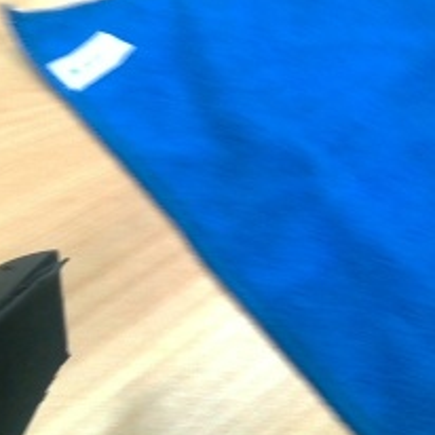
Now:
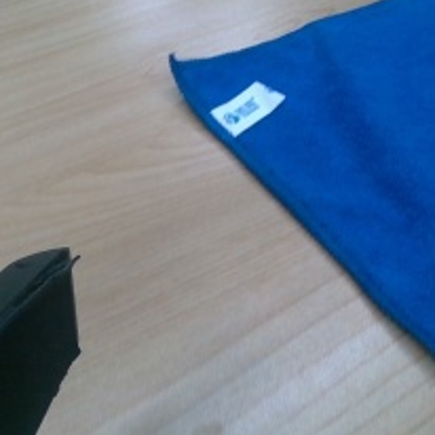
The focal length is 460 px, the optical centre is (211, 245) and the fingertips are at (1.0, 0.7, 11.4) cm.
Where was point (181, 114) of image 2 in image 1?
[21, 72]
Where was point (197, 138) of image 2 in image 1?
[36, 99]
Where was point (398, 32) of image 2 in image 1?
out of view
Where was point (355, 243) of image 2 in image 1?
[188, 195]
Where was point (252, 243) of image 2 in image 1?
[82, 205]
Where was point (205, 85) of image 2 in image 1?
[48, 38]
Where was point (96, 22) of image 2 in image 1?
out of view
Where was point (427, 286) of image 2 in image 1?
[259, 233]
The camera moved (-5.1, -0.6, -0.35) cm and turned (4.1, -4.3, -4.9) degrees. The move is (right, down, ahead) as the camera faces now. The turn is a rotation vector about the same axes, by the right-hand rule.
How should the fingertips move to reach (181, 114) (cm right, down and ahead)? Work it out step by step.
In image 1: (21, 72)
Lens distortion: small
With the camera's turn undone = (21, 72) rotated by (-4.1, 4.3, 4.9) degrees = (77, 99)
Parallax in x = 77 - 181 = -104 px
Pixels from centre = 77 - 211 = -134 px
Depth = (focal length × move right - pixels from centre × move ahead) / parallax = (460 × (-5.1) - (-134) × (-0.35)) / (-104) = (-2346 - 46.9) / (-104) = -2392.9 / (-104) = 23.0 cm
Right of the camera = (x - centre x) × depth / focal length = (181 - 211) × 23.0 / 460 = -1.5 cm
Down from the camera = (y - centre y) × depth / focal length = (114 - 245) × 23.0 / 460 = -6.5 cm
Offset = (right, down, depth) - fingertips = (-1.5, -6.5, 23.0) - (1.0, 0.7, 11.4) = (-2.5, -7.2, 11.6) cm
Between the fingers? no
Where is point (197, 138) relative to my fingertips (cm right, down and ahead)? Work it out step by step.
In image 1: (36, 99)
Lens distortion: small
With the camera's turn undone = (36, 99) rotated by (-4.1, 4.3, 4.9) degrees = (89, 125)
Parallax in x = 89 - 197 = -108 px
Pixels from centre = 89 - 211 = -122 px
Depth = (focal length × move right - pixels from centre × move ahead) / parallax = (460 × (-5.1) - (-122) × (-0.35)) / (-108) = (-2346 - 42.7) / (-108) = -2388.7 / (-108) = 22.1 cm
Right of the camera = (x - centre x) × depth / focal length = (197 - 211) × 22.1 / 460 = -0.7 cm
Down from the camera = (y - centre y) × depth / focal length = (138 - 245) × 22.1 / 460 = -5.1 cm
Offset = (right, down, depth) - fingertips = (-0.7, -5.1, 22.1) - (1.0, 0.7, 11.4) = (-1.7, -5.8, 10.7) cm
Between the fingers? no
